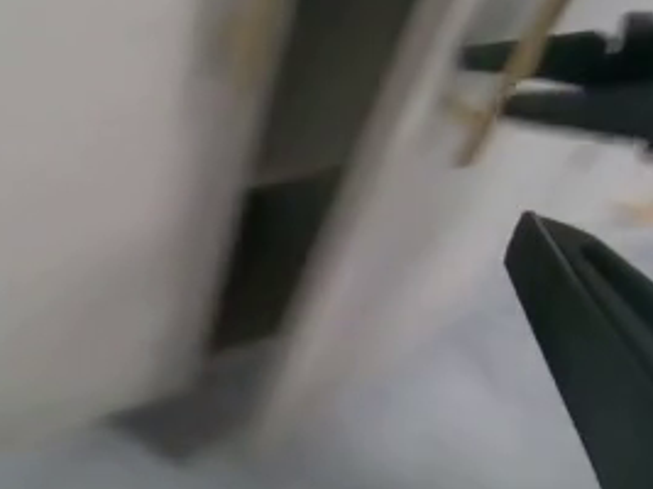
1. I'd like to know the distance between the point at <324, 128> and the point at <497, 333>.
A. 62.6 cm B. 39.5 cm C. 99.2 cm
A. 62.6 cm
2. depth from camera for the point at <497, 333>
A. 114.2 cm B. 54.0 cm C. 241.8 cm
A. 114.2 cm
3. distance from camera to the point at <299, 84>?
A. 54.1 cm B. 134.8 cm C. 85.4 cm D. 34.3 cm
A. 54.1 cm
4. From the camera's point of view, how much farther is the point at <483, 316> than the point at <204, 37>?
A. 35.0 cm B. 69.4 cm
B. 69.4 cm
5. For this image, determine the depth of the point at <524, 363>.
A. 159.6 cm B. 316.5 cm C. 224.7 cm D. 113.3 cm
D. 113.3 cm
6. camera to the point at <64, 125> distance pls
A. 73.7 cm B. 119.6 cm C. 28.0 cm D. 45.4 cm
D. 45.4 cm
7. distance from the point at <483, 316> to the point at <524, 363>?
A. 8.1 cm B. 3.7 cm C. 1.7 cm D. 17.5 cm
A. 8.1 cm
